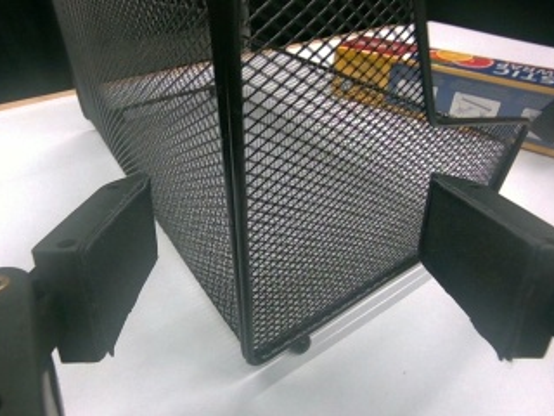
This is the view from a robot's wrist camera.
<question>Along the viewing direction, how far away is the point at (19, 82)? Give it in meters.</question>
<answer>It's 1.211 meters away.</answer>
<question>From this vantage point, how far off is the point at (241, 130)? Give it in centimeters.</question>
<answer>I'd say 9.3 centimeters.</answer>
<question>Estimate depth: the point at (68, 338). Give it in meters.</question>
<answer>0.073 meters or so.</answer>
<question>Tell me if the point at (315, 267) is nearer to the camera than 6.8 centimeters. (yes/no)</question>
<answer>No</answer>
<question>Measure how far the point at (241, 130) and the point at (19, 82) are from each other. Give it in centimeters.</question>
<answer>146.2 centimeters</answer>
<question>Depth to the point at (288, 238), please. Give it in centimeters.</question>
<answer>It's roughly 12.8 centimeters from the lens.</answer>
